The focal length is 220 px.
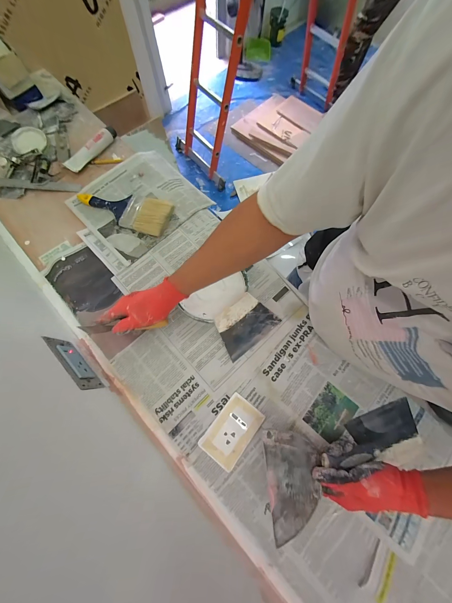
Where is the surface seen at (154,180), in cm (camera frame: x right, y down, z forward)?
(-20.2, -34.0, 62.5)

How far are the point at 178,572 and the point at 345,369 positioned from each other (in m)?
0.41

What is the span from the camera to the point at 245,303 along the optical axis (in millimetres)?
499

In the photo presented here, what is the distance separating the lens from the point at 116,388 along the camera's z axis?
1.483 ft

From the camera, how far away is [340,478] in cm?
33.8

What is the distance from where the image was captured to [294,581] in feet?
1.21

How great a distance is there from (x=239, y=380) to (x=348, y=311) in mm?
254

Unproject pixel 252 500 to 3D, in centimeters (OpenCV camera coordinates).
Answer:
(4.8, 36.0, 40.3)

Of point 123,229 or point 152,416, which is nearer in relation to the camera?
point 152,416

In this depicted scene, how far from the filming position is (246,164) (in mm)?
1841

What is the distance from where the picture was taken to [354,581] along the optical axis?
36.4 centimetres

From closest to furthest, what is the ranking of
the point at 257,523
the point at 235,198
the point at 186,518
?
the point at 186,518 < the point at 257,523 < the point at 235,198

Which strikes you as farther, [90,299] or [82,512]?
[90,299]

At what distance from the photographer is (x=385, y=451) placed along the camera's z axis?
0.43m

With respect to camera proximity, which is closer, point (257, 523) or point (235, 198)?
point (257, 523)

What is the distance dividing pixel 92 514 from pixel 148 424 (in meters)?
0.16

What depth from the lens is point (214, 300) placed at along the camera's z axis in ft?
1.69

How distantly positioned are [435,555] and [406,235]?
22.30 inches

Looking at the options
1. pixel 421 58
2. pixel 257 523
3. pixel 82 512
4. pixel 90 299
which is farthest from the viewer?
pixel 90 299

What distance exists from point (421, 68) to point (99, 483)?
0.54m

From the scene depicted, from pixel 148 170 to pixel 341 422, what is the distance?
30.82 inches

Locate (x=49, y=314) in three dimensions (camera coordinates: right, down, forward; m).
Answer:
(-0.388, 0.029, 0.491)

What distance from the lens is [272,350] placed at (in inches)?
19.22
